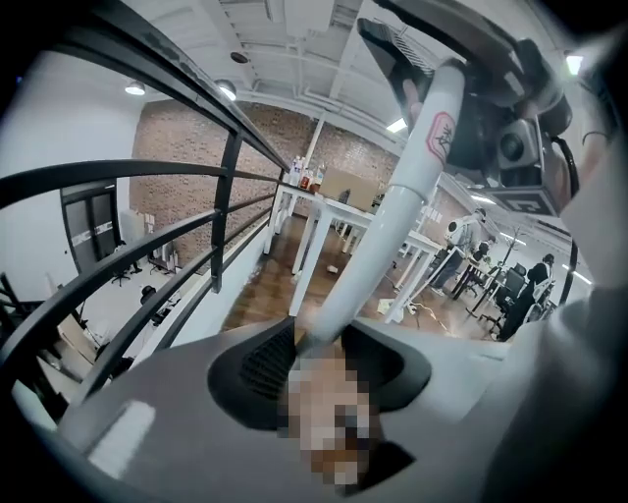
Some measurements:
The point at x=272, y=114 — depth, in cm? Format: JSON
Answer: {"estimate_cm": 263.2}
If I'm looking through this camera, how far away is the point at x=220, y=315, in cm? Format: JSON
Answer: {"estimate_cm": 69.1}
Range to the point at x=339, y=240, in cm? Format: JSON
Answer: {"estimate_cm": 301.1}
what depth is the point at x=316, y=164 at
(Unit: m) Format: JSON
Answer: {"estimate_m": 3.172}
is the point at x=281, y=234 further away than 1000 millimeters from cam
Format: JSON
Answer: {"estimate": true}
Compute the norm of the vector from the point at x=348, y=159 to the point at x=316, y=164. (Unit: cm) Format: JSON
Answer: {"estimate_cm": 79.0}
